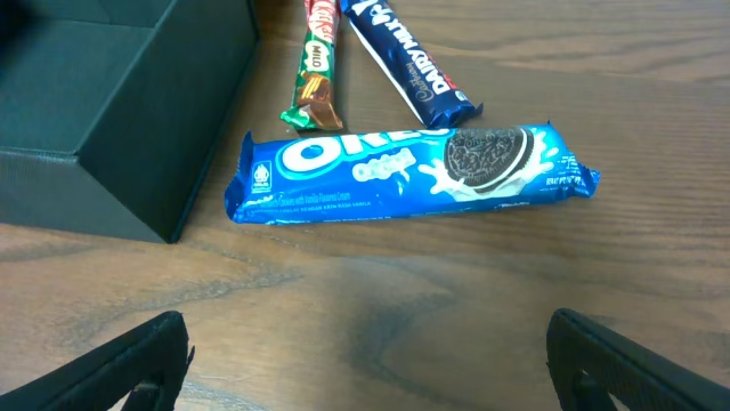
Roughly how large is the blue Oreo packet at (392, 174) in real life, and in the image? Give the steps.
Actual size ~ 18.0 cm
Edge pixels: (232, 179), (591, 168)
Apparent size = sqrt((591 - 232)**2 + (179 - 168)**2) = 359 px
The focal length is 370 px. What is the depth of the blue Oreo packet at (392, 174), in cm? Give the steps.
Depth = focal length * actual size / apparent size = 370 * 18.0 / 359 = 18.6 cm
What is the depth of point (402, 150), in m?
0.186
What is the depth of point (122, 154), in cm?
15.7
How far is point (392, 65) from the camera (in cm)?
25.8
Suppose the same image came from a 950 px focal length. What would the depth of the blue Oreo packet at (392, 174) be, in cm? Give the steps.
Depth = focal length * actual size / apparent size = 950 * 18.0 / 359 = 47.6 cm
